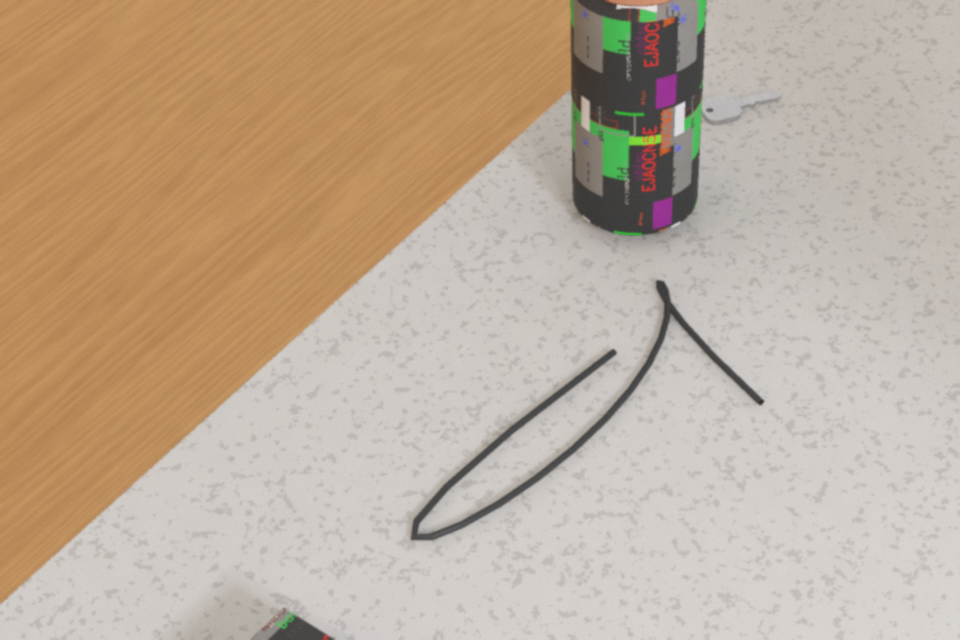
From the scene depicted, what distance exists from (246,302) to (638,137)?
1.368m

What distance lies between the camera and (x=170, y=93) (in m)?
2.515

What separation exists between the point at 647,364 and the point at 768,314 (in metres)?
0.068

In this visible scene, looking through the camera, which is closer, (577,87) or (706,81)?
(577,87)

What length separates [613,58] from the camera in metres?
0.862

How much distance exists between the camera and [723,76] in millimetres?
1031

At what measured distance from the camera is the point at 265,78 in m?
2.531

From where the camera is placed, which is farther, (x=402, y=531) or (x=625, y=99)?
(x=625, y=99)

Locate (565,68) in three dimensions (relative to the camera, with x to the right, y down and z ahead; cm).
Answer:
(11.2, -33.0, 251.9)

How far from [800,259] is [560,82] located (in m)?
1.601

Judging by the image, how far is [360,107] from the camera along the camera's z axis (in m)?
2.476

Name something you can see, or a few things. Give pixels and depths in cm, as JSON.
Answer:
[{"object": "key", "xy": [732, 108], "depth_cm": 100.4}]

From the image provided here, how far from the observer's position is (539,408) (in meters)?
0.851

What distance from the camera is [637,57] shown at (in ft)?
2.816

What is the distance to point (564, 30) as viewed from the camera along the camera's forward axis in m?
2.582

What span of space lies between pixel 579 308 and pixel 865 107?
21.5cm

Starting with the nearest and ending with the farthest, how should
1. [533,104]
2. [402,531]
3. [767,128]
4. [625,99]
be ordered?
[402,531] → [625,99] → [767,128] → [533,104]

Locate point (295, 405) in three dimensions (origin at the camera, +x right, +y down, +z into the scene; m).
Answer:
(-0.083, 0.038, 0.864)
